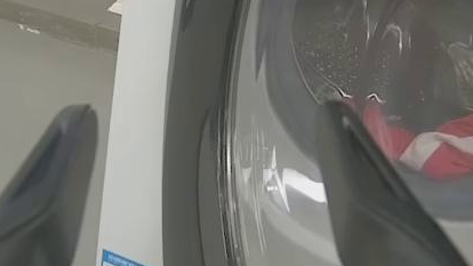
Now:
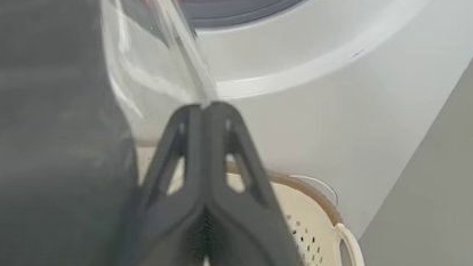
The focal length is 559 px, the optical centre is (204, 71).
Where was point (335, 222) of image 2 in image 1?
out of view
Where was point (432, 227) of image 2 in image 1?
out of view
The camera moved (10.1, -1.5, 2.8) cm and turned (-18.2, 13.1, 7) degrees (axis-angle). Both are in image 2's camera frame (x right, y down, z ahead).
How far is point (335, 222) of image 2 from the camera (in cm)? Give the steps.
In image 1: out of view, so can't triangulate
Depth ~ 60.9 cm
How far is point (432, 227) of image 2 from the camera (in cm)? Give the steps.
In image 1: out of view, so can't triangulate
Depth ~ 81.2 cm
